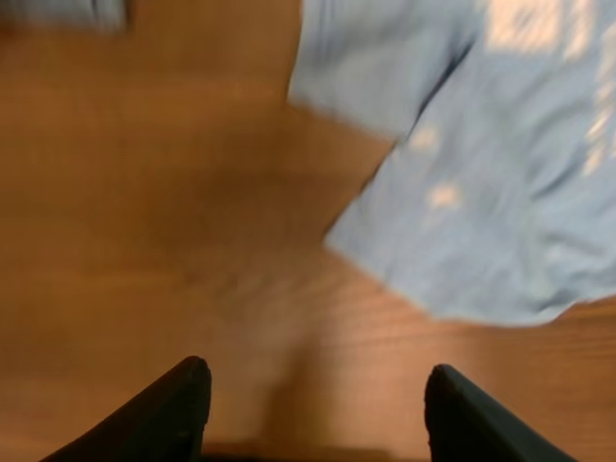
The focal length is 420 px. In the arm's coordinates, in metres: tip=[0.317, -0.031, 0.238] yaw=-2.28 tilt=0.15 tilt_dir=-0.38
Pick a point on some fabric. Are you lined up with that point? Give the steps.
Fabric: at (543, 199)
Where the gripper would land: (336, 179)
Offset right in the picture ≈ 0.163 m
Offset up in the picture ≈ -0.012 m
Picture right, in the arm's axes = (cos(yaw), sin(yaw)) = (cos(-2.28), sin(-2.28)) = (-0.651, -0.759)
Picture up, in the arm's axes = (-sin(yaw), cos(yaw)) = (0.759, -0.651)
Move = offset right × picture right + offset up × picture up = 0.163 × (-0.651, -0.759) + (-0.012) × (0.759, -0.651) = (-0.115, -0.116) m
Target = tip + move = (0.317, -0.031) + (-0.115, -0.116) = (0.202, -0.147) m
Distance to move = √((-0.115)² + (-0.116)²) = 0.163 m
Lined up (within 0.02 m)? 0.163 ≥ 0.02, so no
